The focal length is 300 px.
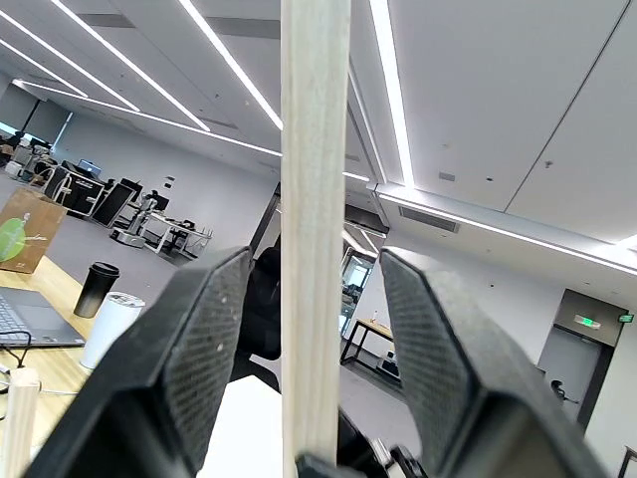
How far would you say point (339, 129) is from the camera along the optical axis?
9.2cm

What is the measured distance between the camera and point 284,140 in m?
0.093

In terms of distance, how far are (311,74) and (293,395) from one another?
0.100 m

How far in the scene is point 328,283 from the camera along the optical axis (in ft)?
0.315

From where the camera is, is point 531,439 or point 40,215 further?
point 40,215

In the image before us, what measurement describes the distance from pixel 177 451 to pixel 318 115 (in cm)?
9.0

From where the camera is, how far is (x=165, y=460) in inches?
2.31

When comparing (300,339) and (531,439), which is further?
(300,339)

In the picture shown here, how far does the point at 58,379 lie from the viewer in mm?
632

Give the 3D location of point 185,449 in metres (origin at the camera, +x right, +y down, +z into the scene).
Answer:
(-0.027, 0.042, 0.062)

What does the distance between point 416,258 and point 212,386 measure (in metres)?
0.063

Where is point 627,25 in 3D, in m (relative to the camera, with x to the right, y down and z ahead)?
(1.606, -1.142, 1.484)

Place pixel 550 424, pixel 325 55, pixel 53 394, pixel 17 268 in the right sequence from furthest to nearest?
1. pixel 17 268
2. pixel 53 394
3. pixel 325 55
4. pixel 550 424

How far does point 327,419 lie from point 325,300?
3.8 cm

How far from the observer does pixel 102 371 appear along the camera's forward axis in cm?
5.1

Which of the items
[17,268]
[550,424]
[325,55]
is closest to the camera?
[550,424]

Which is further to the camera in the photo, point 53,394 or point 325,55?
point 53,394

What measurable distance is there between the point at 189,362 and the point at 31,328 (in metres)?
0.980

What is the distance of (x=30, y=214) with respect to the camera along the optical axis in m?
1.025

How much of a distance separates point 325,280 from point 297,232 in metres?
0.018

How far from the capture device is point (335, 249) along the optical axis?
9.6 cm

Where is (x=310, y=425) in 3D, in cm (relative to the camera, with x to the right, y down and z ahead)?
(-0.2, 5.7, 9.6)

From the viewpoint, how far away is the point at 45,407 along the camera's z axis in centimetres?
54.9
